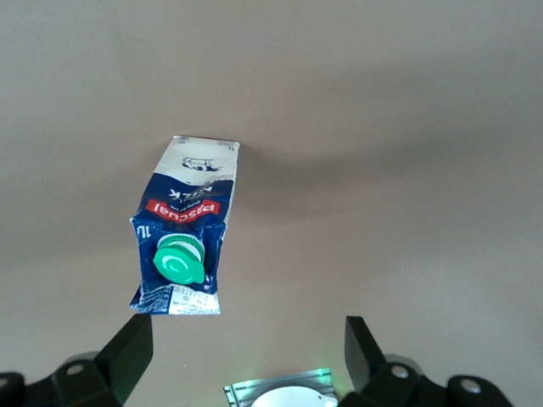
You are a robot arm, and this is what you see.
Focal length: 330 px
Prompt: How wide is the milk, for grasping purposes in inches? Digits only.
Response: 2.4

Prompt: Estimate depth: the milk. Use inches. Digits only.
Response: 8.8

